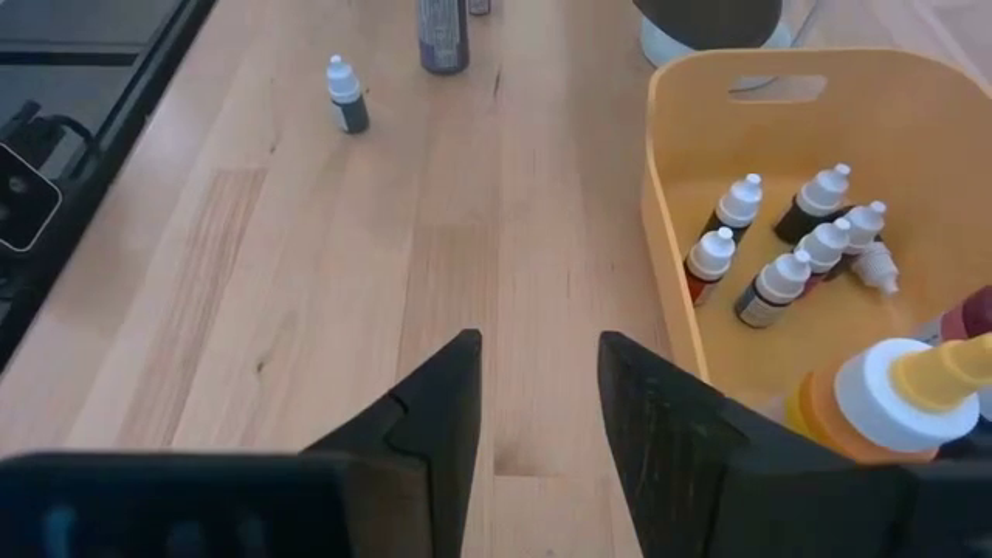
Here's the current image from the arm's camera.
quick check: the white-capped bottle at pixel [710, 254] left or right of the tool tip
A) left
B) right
B
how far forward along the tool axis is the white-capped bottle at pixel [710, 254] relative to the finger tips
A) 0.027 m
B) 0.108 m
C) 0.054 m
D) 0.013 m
B
